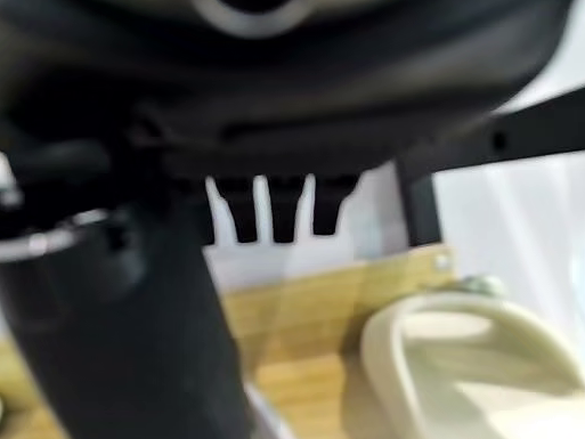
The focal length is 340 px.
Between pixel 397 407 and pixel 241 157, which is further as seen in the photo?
pixel 397 407

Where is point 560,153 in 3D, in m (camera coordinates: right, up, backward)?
(0.089, 0.022, -0.119)

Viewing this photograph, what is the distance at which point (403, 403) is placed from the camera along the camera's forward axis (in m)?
0.176

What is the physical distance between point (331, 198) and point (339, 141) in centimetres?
6.6

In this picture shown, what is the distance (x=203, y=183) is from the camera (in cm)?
9.9

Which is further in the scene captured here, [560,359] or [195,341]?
[560,359]

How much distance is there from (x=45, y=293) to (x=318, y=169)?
0.175 ft

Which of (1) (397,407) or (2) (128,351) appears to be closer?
(2) (128,351)

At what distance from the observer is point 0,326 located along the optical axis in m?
0.348

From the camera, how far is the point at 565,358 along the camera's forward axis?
185 mm

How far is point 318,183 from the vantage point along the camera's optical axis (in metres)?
0.121

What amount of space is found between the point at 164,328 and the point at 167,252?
0.014 meters

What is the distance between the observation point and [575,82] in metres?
0.276

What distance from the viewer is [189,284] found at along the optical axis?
0.065 meters

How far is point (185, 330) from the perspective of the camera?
0.208 feet

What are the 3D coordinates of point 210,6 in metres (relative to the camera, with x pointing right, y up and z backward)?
(-0.010, 0.025, -0.042)

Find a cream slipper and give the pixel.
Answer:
[486,392]

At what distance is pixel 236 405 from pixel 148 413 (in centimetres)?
2.4
